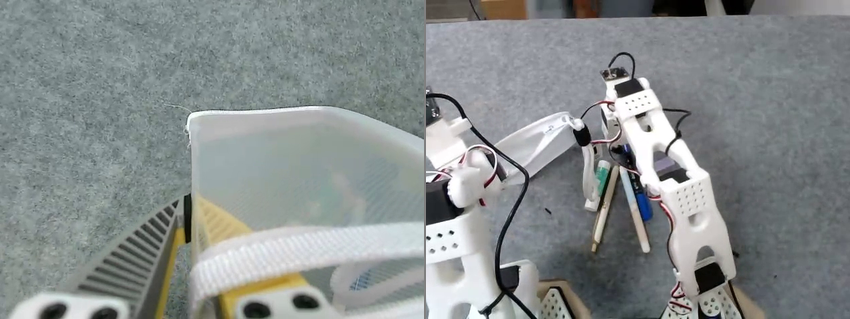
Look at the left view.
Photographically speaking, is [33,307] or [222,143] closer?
[33,307]

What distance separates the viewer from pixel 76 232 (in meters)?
0.25

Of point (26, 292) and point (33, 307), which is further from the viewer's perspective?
point (26, 292)

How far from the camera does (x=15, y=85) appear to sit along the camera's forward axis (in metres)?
0.24

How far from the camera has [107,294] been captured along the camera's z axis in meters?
0.08

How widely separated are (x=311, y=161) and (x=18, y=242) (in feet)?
0.81

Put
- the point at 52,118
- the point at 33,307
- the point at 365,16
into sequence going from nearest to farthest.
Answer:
the point at 33,307
the point at 52,118
the point at 365,16

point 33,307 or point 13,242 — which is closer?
point 33,307

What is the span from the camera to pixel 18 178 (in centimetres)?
24.3

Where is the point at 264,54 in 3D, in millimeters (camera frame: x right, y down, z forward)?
(46, -92, 271)

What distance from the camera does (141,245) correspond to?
0.10 metres

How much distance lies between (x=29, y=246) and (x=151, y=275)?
21.2 cm

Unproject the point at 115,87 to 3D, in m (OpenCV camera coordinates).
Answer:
(-0.079, -0.059, 0.251)

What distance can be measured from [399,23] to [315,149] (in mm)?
151

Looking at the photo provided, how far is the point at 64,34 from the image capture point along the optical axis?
0.795 feet

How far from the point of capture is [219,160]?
0.26 m

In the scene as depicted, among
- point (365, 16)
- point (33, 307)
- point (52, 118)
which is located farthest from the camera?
point (365, 16)

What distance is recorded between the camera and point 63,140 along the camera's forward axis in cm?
24.7

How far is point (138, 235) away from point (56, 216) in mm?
181

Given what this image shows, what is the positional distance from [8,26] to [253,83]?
0.662 feet

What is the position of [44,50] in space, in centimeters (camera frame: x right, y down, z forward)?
(-13.2, -8.6, 24.0)

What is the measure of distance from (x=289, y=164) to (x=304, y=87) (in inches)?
2.88

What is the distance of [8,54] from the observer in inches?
9.28
